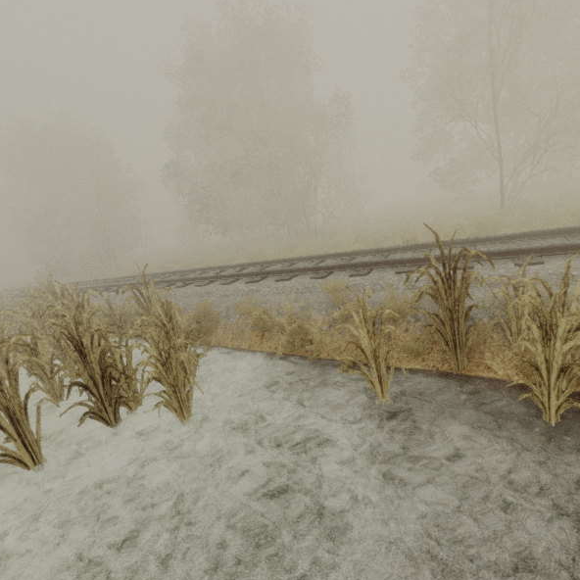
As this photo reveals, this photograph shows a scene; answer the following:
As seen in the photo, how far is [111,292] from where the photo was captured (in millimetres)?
12068

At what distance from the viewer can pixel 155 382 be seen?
19.0ft

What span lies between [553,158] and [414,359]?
86.4 feet

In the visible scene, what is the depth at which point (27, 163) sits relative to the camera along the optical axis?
3039cm

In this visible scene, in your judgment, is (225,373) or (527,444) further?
(225,373)

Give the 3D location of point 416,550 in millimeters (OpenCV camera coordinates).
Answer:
(908, 1854, 2228)

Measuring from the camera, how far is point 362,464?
3.01 m

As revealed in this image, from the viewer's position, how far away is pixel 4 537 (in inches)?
125

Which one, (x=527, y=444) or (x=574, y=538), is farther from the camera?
(x=527, y=444)

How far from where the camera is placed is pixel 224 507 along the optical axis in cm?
293

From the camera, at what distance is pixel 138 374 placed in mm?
6273

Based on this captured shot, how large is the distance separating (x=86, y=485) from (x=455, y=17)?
27938mm

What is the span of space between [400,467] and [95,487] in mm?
3297

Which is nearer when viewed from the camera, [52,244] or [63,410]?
[63,410]

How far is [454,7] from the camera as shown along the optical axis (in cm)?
1906

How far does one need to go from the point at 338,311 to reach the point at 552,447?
3.08 m

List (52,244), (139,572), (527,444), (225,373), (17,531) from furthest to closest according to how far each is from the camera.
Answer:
(52,244) → (225,373) → (17,531) → (527,444) → (139,572)

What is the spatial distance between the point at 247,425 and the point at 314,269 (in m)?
4.50

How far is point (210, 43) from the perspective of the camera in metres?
24.2

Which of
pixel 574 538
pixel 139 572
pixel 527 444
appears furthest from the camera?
pixel 527 444

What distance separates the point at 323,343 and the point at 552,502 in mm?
3304
